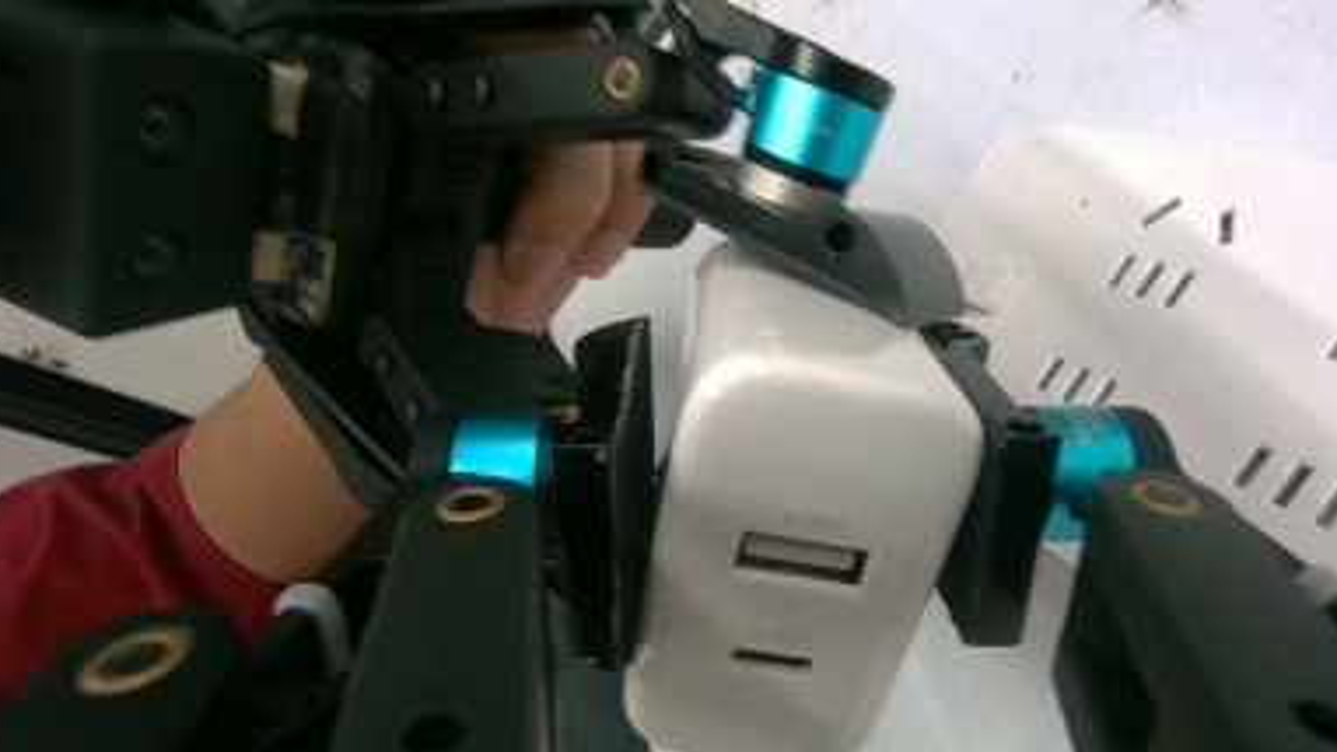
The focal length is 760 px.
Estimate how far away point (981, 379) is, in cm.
9.7
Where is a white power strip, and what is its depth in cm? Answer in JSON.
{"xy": [1237, 334], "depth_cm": 13.5}
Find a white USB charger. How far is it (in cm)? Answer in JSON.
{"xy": [813, 435], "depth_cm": 8.1}
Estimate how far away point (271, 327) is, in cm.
14.4
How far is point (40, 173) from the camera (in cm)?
11.1
